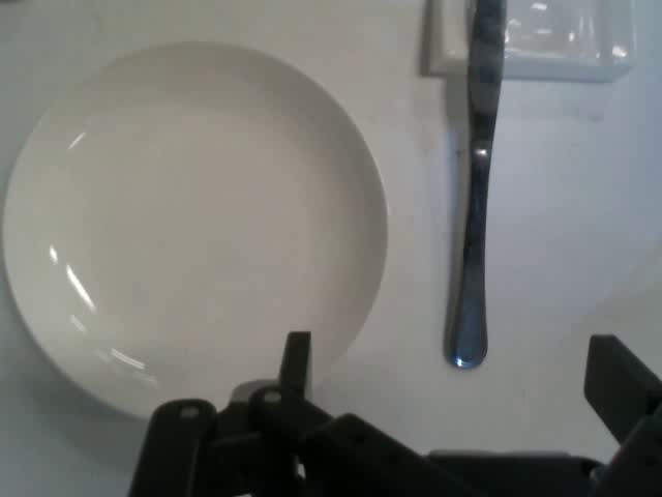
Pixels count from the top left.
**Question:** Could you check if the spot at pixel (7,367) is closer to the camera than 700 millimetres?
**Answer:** Yes

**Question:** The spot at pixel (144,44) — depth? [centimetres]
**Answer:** 32.1 centimetres

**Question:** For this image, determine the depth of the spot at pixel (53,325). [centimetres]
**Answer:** 30.5 centimetres

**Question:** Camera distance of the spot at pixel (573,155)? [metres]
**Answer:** 0.341 metres

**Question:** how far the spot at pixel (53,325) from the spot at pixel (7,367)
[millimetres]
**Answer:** 41 millimetres

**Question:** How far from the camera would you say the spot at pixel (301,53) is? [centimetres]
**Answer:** 32.8 centimetres

